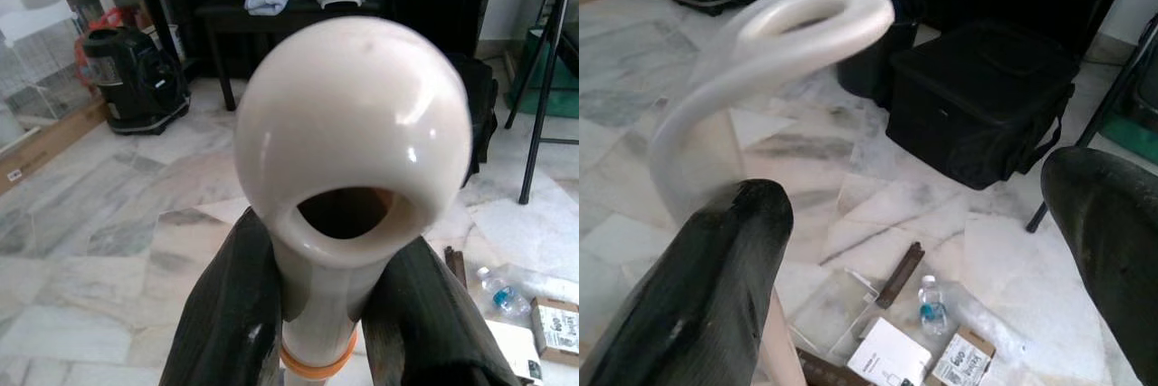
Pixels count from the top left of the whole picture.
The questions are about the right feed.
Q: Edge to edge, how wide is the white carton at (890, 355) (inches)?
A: Approx. 5.0 inches.
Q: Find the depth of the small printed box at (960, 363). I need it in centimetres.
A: Approx. 72.8 centimetres.
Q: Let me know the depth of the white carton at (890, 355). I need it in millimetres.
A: Approx. 733 millimetres.
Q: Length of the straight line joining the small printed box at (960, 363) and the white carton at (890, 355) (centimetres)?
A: Approx. 12.7 centimetres.
